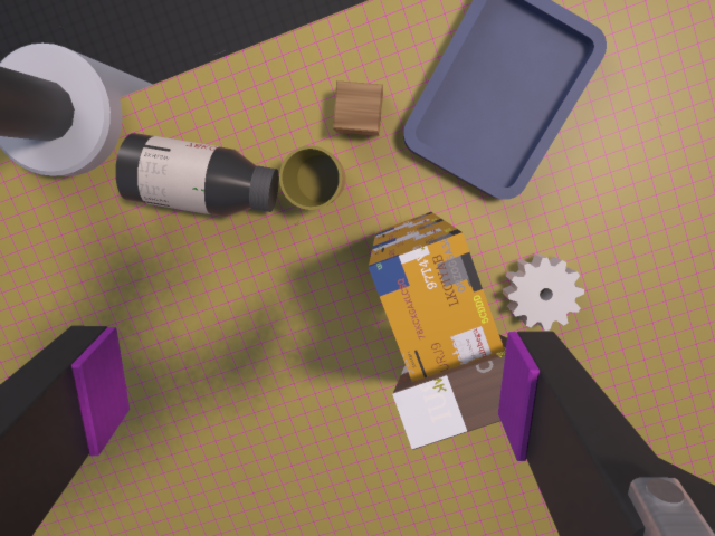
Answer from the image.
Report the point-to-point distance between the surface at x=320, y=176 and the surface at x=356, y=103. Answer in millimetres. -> 61
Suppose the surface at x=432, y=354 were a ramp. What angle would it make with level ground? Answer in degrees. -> 0
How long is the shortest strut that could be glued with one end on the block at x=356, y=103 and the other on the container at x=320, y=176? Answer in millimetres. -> 15
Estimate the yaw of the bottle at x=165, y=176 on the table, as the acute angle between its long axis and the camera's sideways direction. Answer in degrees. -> 9
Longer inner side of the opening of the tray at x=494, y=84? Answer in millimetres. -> 109
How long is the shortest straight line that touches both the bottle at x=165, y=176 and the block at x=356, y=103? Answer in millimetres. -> 47
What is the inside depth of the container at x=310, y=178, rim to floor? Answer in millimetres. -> 50
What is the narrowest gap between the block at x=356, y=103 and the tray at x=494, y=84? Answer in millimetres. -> 17
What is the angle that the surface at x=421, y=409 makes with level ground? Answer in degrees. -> 14
